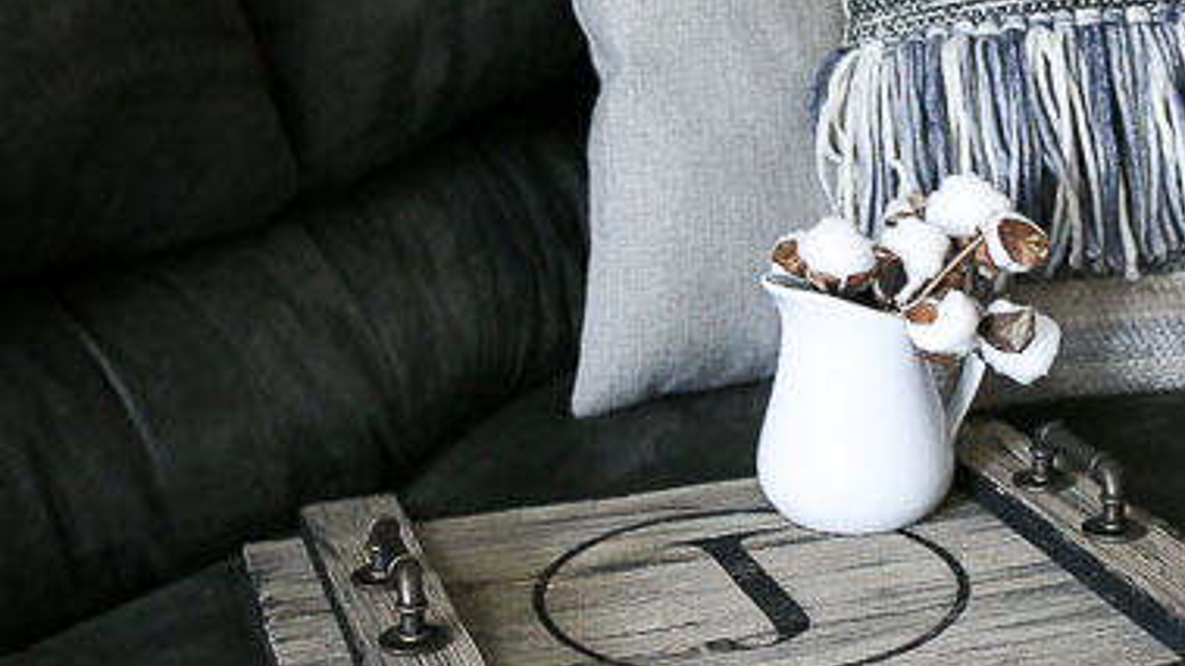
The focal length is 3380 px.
which one closer to camera, the wooden serving tray or the gray throw pillow at column 689, row 57?
[A] the gray throw pillow [B] the wooden serving tray
B

Planning a pinch grasp: is the white ceramic pitcher narrower than the 0.08 m finger gap?
[A] No [B] Yes
A

